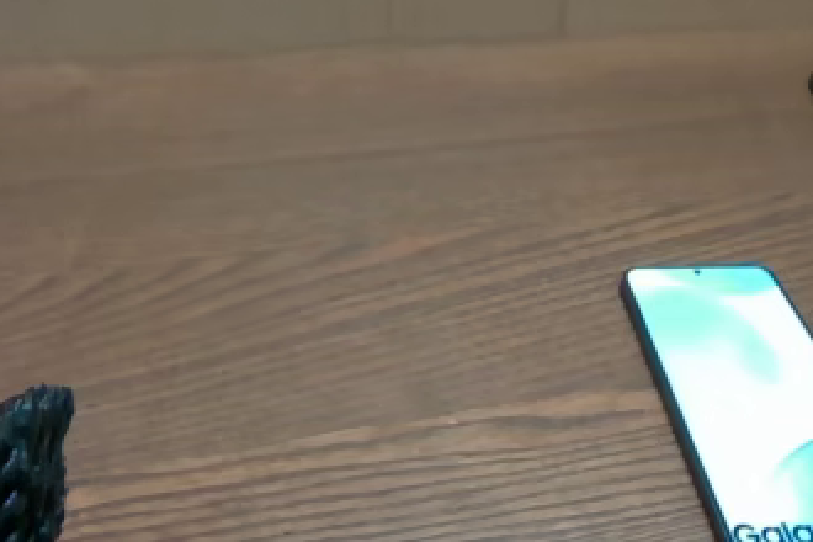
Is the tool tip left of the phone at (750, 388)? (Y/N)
Y.
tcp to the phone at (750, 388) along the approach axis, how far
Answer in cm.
18
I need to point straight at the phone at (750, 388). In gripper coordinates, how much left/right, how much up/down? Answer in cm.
right by 12 / down by 15
